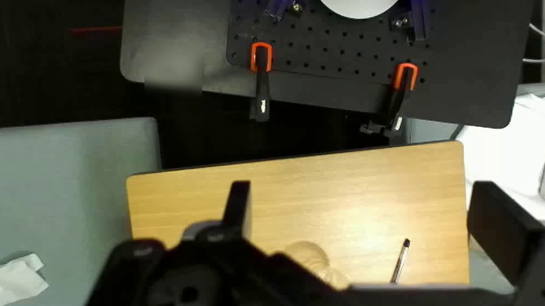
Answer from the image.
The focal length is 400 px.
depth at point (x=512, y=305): 7.9 centimetres
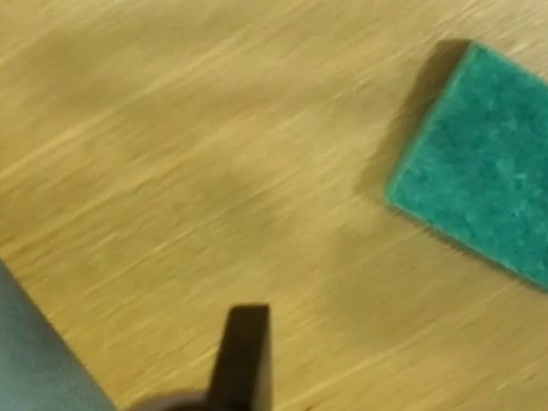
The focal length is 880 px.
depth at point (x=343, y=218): 31.8 centimetres
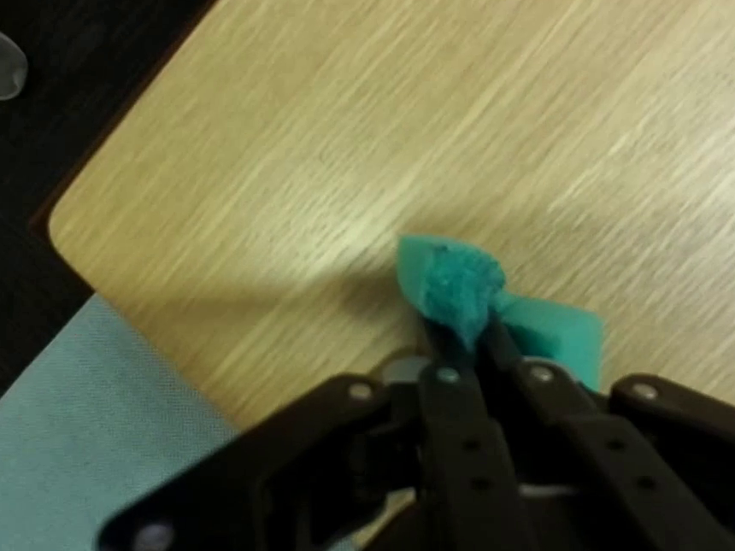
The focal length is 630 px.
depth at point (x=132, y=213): 18.2 centimetres
